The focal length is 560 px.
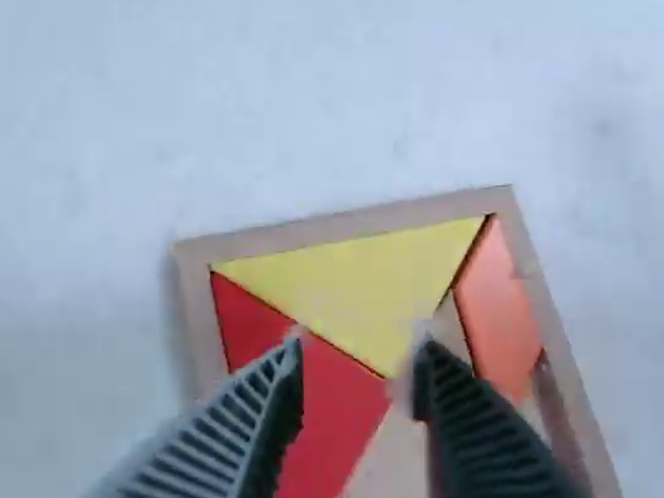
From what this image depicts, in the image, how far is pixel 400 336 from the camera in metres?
0.173

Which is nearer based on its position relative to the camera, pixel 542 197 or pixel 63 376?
pixel 63 376

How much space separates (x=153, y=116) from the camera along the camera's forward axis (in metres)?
0.195

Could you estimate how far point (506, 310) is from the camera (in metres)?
0.181

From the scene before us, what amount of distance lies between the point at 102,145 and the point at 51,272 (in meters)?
0.046

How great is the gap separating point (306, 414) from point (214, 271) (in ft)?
0.169

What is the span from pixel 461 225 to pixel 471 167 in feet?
0.103

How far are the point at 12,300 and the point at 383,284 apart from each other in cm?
11.3

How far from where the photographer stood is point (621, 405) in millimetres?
190

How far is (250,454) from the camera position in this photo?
0.308 feet

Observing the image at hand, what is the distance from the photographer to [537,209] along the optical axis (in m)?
0.208

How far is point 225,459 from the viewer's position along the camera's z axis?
9.3cm

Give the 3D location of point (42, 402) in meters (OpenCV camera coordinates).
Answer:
(-0.084, 0.045, 0.163)

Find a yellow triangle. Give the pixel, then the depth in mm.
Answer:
(359, 278), 177 mm

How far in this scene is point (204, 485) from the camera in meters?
0.087

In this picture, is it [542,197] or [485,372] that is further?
[542,197]

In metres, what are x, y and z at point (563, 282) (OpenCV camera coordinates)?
(0.083, 0.012, 0.200)
